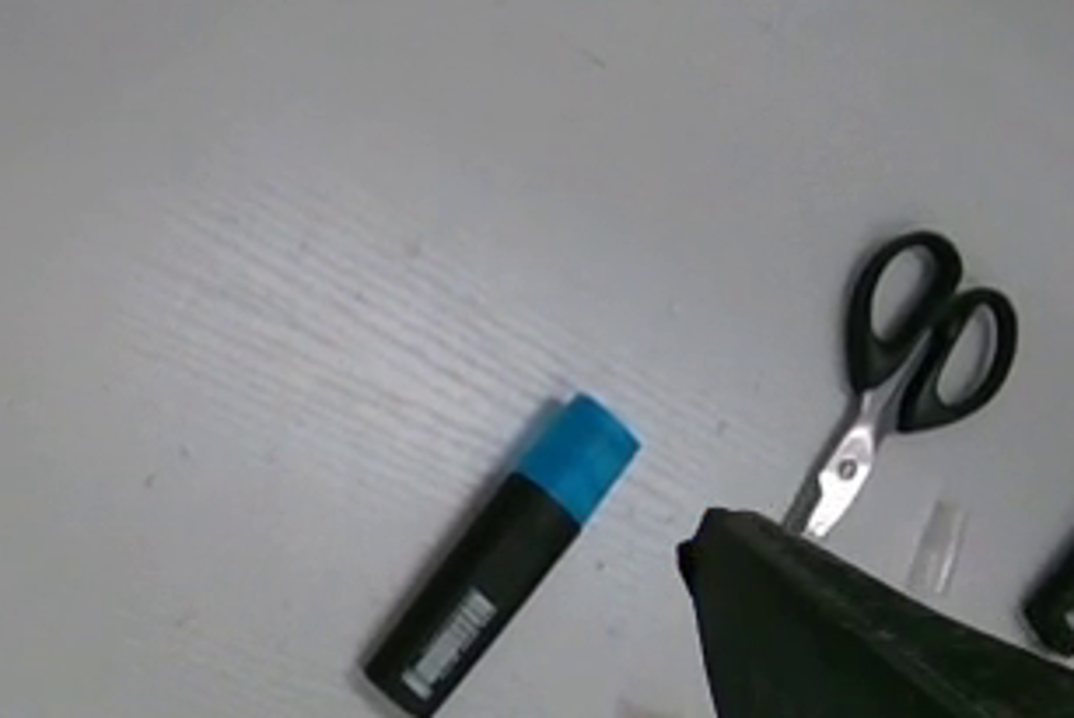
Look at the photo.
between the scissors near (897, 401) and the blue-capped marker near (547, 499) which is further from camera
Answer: the scissors
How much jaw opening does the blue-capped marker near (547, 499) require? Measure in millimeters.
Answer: 26 millimeters
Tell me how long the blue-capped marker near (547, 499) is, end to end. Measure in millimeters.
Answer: 104 millimeters
